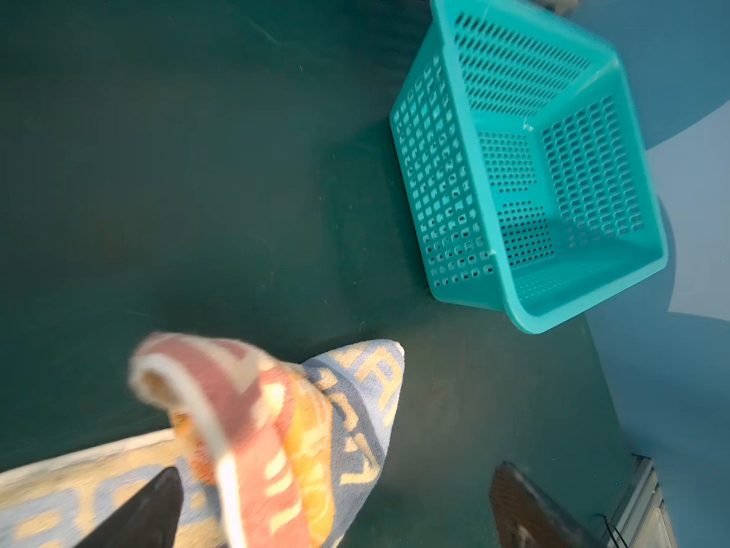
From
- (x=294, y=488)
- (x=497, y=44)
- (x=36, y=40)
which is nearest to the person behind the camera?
(x=294, y=488)

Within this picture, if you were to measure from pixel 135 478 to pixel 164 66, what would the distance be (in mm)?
254

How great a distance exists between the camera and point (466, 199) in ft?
0.779

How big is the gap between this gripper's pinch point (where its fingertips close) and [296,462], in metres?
0.089

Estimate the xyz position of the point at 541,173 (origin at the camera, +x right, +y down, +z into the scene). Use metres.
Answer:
(0.245, -0.131, 0.461)

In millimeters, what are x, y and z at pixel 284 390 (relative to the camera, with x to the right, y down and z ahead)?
(-43, 57, 156)

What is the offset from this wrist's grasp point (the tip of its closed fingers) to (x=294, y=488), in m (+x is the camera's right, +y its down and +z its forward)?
(-0.027, 0.045, 0.055)

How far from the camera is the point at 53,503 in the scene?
14.2 centimetres

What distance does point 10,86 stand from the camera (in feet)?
0.537

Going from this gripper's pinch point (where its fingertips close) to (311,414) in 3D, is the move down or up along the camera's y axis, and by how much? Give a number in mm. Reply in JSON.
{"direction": "down", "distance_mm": 24}

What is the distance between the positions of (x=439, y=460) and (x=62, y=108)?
0.387 m

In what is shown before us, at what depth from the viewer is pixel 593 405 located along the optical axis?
1.547 ft

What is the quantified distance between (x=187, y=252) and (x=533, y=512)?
217 millimetres

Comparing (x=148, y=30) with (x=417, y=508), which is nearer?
(x=148, y=30)

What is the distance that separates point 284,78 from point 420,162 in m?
0.135

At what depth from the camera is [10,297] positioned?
14.9cm

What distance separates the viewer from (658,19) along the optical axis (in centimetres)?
38.9

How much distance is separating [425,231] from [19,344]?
293 mm

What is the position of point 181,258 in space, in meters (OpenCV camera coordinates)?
(-0.125, -0.010, 0.199)

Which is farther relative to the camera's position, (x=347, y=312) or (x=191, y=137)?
(x=347, y=312)

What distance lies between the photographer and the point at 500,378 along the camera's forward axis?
36.4 centimetres

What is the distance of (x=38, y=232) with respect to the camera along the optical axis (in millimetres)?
160

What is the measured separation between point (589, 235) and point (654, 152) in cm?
11.6

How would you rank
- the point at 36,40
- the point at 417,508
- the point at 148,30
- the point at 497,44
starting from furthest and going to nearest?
the point at 497,44 → the point at 417,508 → the point at 148,30 → the point at 36,40

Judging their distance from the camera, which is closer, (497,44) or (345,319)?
(345,319)

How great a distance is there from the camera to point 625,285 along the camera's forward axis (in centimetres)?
32.3

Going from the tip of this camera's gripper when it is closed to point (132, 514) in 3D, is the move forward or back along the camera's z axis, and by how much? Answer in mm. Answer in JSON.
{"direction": "back", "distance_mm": 27}
